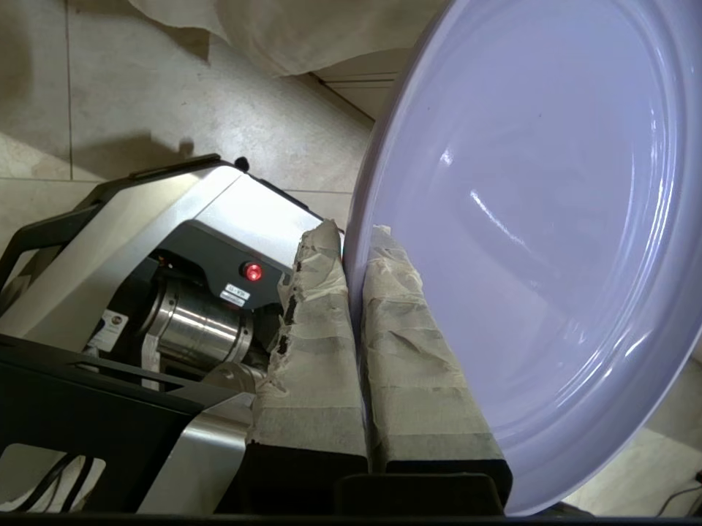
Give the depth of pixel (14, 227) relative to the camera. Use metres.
0.725 m

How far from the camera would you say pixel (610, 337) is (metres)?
0.203 m

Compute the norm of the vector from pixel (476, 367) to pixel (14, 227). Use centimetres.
80.8 cm

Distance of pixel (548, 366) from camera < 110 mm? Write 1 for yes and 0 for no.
0

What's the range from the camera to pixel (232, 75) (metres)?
0.809 m

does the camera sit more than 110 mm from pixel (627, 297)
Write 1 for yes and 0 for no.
1

